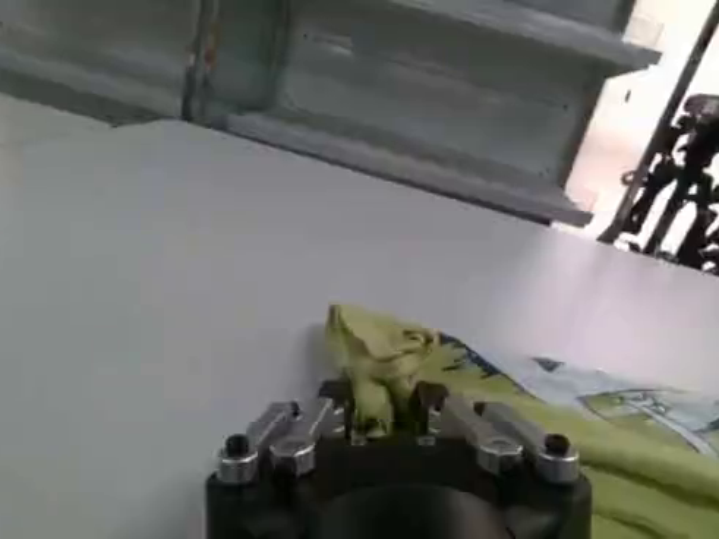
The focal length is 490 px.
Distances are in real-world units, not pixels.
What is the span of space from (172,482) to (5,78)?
1840 millimetres

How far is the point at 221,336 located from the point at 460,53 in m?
1.34

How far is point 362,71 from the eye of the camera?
141.8cm

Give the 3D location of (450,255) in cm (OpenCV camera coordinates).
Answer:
(8.2, -1.3, 44.2)

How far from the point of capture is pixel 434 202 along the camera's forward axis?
2.002 feet

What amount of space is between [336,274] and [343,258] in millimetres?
34

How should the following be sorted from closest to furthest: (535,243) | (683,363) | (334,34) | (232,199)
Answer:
(683,363), (232,199), (535,243), (334,34)

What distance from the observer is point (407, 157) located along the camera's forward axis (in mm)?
1236

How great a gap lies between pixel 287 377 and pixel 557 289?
0.29 meters

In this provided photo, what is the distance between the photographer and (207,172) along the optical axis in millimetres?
490

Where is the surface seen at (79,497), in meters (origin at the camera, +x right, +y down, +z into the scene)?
(-0.088, 0.072, 0.149)

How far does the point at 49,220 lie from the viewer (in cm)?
30.8

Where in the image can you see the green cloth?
(380, 366)

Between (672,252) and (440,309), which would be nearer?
(440,309)

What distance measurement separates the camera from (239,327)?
0.26 m

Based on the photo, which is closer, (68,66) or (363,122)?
(68,66)

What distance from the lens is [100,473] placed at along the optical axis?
0.16 meters

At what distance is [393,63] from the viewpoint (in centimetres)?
140.1
